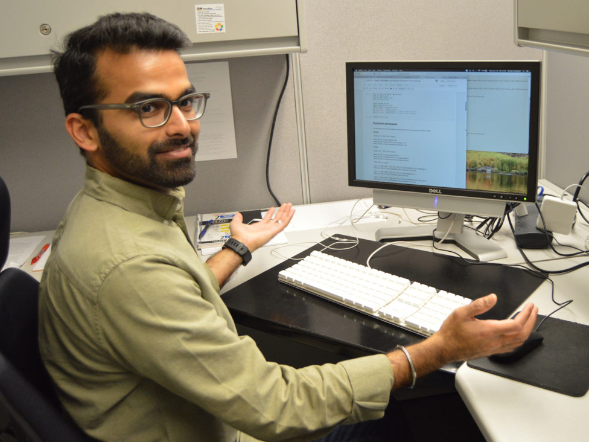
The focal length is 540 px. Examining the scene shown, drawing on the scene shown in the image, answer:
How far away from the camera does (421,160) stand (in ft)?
4.17

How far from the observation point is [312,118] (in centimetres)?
160

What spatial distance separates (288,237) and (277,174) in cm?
29

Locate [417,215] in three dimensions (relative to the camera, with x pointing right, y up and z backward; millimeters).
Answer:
(345, 16, -1527)

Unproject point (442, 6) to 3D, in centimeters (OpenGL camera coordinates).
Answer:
(42, 60, -153)

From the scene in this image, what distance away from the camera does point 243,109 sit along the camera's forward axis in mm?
1571

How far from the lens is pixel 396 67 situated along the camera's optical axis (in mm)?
1229

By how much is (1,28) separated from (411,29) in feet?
3.41

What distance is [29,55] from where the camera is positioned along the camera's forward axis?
4.03 ft

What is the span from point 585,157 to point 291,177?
814 millimetres

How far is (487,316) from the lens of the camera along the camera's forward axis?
3.15 ft

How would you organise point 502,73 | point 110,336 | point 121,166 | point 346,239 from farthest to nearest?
point 346,239, point 502,73, point 121,166, point 110,336

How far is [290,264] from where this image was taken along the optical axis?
48.7 inches

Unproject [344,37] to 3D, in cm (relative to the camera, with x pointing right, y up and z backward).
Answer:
(14, 52, -154)

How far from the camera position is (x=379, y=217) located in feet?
4.96

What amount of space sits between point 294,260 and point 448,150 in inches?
17.0

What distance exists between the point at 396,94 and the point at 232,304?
61 centimetres

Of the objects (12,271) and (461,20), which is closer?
(12,271)

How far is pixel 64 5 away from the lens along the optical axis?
1185 millimetres

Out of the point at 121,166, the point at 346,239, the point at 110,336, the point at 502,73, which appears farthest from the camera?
the point at 346,239

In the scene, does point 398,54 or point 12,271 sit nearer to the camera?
point 12,271

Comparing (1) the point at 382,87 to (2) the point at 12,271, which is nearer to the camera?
(2) the point at 12,271

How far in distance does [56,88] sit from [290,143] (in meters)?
0.66
